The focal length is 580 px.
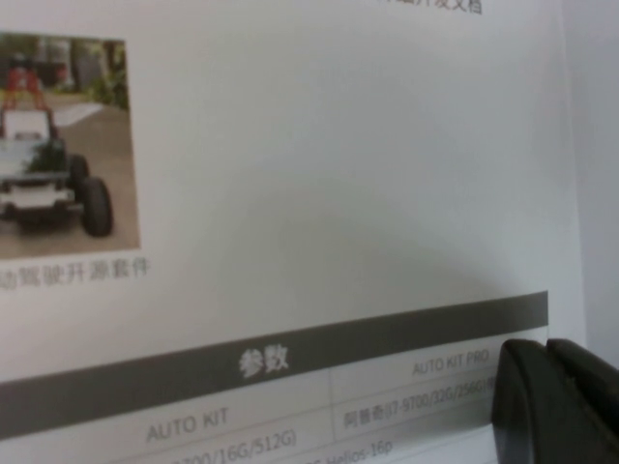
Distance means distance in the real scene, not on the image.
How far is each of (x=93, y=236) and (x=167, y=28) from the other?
0.034m

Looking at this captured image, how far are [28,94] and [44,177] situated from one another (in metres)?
0.012

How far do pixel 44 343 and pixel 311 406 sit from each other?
45 millimetres

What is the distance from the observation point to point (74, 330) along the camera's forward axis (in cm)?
8.5

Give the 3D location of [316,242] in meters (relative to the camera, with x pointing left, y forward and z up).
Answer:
(-0.002, 0.101, 0.000)

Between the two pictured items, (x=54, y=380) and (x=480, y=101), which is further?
(x=480, y=101)

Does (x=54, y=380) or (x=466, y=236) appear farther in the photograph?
(x=466, y=236)

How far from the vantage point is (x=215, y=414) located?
3.69 inches

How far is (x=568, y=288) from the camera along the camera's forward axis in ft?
0.422

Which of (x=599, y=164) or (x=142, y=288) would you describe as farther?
(x=599, y=164)

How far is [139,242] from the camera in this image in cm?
8.9

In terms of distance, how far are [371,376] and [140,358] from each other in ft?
0.136

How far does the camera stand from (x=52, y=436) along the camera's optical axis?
0.083m

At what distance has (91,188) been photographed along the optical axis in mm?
86

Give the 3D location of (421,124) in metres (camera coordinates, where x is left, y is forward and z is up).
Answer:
(-0.022, 0.114, 0.023)

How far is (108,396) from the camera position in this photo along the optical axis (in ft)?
0.284

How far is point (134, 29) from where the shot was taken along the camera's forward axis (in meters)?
0.089

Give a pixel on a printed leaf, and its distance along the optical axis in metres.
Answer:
(320, 193), 0.103 metres
